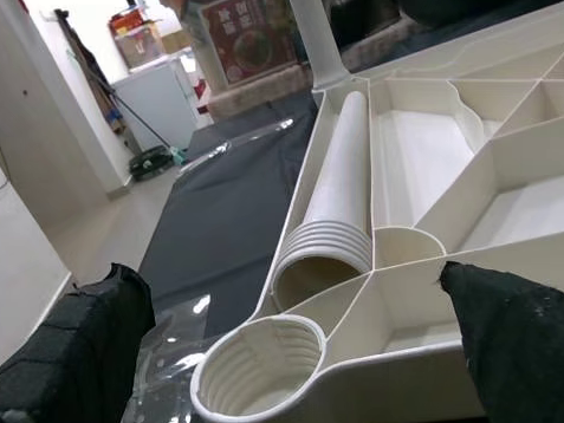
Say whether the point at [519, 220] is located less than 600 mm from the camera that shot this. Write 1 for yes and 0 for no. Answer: 1
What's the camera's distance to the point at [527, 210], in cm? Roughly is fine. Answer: 25
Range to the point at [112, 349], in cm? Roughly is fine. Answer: 8
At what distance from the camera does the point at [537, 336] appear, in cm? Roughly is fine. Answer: 7
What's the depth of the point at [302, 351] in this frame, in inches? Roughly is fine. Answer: 7
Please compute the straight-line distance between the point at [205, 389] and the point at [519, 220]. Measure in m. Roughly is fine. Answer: 0.17
